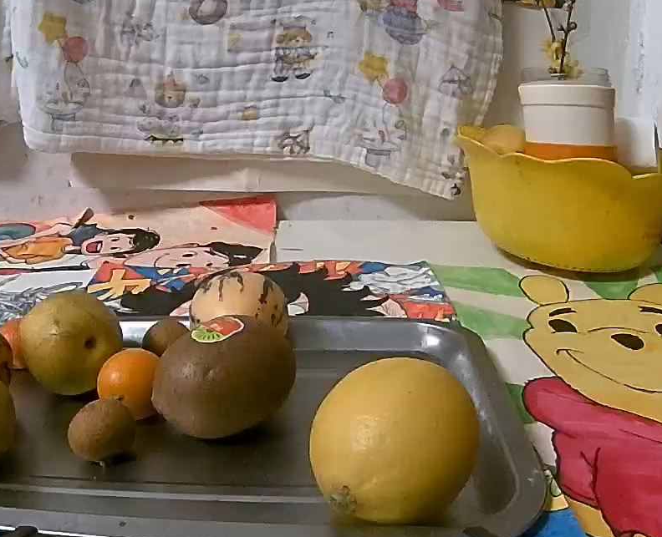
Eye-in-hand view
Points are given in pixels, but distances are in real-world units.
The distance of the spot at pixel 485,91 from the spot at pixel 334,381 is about 0.38 m.
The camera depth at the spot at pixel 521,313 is 0.42 m.
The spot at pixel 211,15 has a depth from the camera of 0.56 m.
